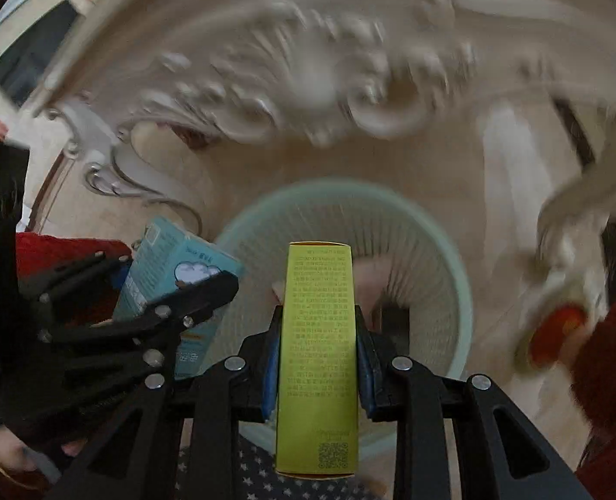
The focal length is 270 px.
> Work out how far pixel (422,159) is from the camera's viewpoint. No need to be exact.
479 millimeters
> How much farther from the camera is pixel (202,95) than pixel (328,356)? No need to be exact.
88 millimeters
> From the camera, how far is pixel (268,87)? No need to be exact.
155 millimeters
> 300 millimeters — is pixel (164,114) closer than that to the camera? Answer yes or no.
yes
